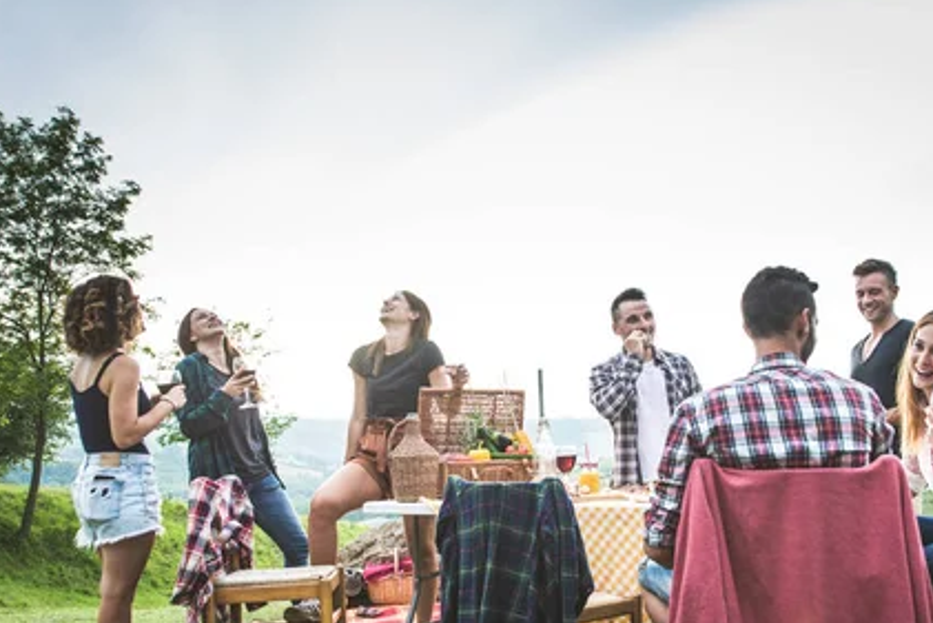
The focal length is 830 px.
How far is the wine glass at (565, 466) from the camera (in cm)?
371.7
